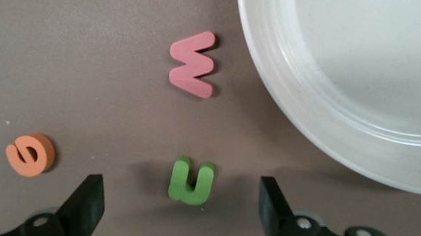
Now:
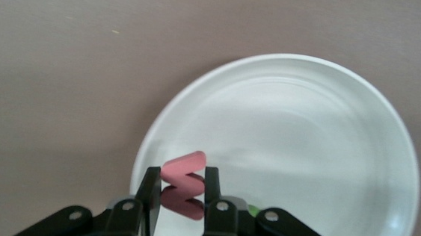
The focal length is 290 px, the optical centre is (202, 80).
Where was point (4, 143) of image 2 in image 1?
[73, 62]
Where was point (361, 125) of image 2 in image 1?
out of view
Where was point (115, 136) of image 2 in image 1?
[195, 1]
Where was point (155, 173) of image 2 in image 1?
on the gripper
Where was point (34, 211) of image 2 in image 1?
[134, 134]
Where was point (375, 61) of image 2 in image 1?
out of view
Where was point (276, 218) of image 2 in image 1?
on the gripper
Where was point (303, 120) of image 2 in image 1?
out of view
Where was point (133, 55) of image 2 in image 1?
out of view
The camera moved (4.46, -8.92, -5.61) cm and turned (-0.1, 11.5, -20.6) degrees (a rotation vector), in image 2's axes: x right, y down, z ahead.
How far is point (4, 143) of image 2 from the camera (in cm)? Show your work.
In image 1: (73, 62)
Lens distortion: small
Corrected for the turn = (73, 62) rotated by (0.1, -11.5, 20.6) degrees = (14, -1)
Shift in y = -1 − 143 = -144 px
Pixels from centre = -1 − 80 = -81 px
Depth = (focal length × move down − pixels from centre × move ahead) / shift = (290 × (-8.92) − (-81) × (-5.61)) / (-144) = (-2586.8 − 454.41) / (-144) = -3041.21 / (-144) = 21.1 cm
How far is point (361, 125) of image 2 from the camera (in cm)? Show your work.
In image 1: out of view, so can't triangulate
Depth ≈ 20.7 cm
